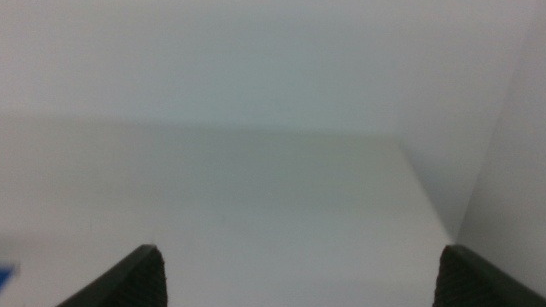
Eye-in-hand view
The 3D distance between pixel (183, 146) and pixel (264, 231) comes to 21.2 cm.
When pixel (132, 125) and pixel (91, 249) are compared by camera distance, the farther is pixel (132, 125).
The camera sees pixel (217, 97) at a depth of 62.8 cm.
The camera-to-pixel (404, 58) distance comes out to 60.7 cm.
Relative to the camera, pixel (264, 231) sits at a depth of 44.6 cm.
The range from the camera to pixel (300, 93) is 62.7 cm.
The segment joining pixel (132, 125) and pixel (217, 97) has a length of 13.2 cm.
